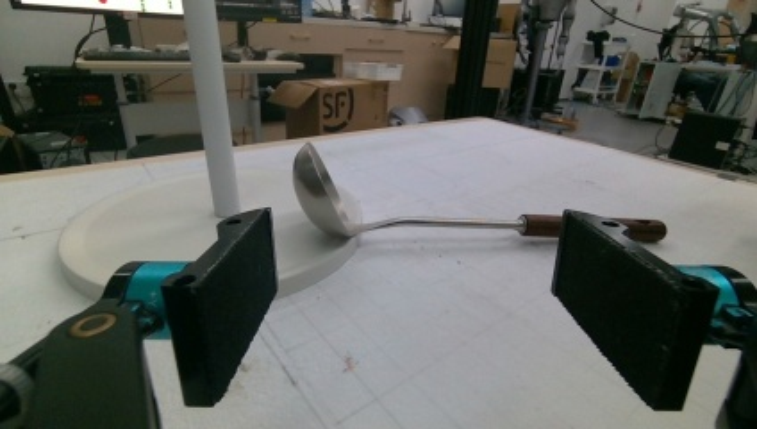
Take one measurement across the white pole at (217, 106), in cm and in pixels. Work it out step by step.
Actual size: about 2.0 cm
Opposite edges: (198, 109), (228, 105)
Apparent size = sqrt((228 - 198)^2 + (109 - 105)^2) = 30 px
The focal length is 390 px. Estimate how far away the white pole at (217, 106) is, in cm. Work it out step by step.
Distance = focal length * actual size / apparent size = 390 * 2.0 / 30 = 26.0 cm
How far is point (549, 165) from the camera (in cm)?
50.7
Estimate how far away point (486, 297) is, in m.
0.243
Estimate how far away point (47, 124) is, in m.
2.003
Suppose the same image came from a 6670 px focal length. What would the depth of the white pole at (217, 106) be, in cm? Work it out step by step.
Distance = focal length * actual size / apparent size = 6670 * 2.0 / 30 = 444.7 cm
